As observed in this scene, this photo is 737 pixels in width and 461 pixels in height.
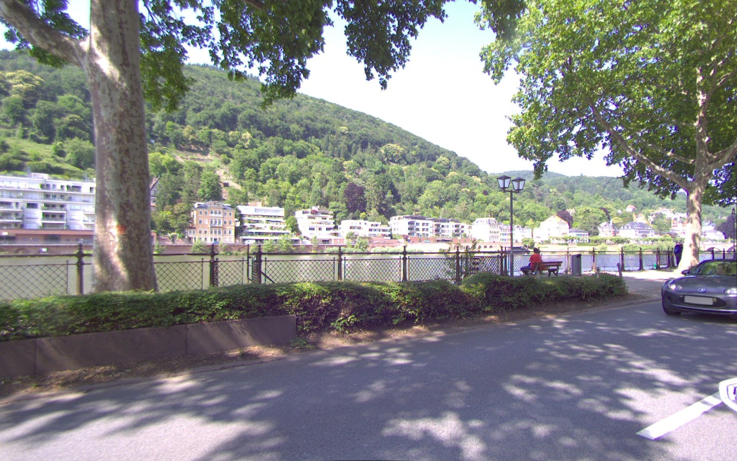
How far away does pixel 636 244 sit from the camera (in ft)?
75.3

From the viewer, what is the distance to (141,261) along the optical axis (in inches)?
240

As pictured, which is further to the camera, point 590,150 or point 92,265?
point 590,150

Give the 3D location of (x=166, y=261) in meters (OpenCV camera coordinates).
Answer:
(-4.59, 0.60, 8.46)

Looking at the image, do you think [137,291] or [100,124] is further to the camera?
[100,124]

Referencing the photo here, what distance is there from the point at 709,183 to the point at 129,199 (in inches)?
1887

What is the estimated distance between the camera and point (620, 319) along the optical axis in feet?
24.6

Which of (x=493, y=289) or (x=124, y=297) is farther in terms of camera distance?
(x=493, y=289)

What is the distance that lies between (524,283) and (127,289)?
7.53 meters

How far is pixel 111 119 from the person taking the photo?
5.72m

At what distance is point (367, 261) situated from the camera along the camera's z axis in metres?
11.3

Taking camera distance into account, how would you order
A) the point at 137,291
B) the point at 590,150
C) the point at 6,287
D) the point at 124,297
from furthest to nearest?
the point at 590,150 > the point at 6,287 > the point at 137,291 > the point at 124,297

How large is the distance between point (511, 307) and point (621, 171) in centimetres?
2873

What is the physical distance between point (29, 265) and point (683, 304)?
13.6 metres

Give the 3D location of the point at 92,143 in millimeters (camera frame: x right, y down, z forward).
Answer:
(-4251, -1318, 5763)

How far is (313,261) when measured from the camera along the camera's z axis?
10.4m

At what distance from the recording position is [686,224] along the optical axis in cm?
1852

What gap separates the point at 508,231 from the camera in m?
13.9

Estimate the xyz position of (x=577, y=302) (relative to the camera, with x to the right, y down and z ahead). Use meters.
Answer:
(5.06, 1.64, 9.28)

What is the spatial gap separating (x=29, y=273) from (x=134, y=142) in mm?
3803

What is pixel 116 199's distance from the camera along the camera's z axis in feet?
19.2

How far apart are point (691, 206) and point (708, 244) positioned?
1522 cm

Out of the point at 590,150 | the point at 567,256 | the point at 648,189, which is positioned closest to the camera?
the point at 567,256
